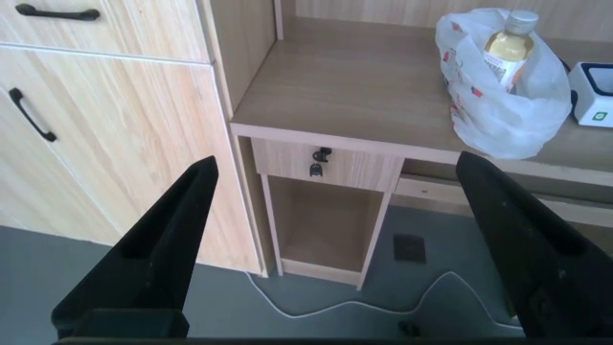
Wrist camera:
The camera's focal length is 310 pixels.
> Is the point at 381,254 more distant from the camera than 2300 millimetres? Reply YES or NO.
NO.
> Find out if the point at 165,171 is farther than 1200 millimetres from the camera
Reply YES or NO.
NO.
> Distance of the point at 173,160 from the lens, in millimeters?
Looks like 657 millimetres.
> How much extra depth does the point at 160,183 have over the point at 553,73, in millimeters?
Close to 149 millimetres.
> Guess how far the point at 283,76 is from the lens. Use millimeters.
Around 653 millimetres.
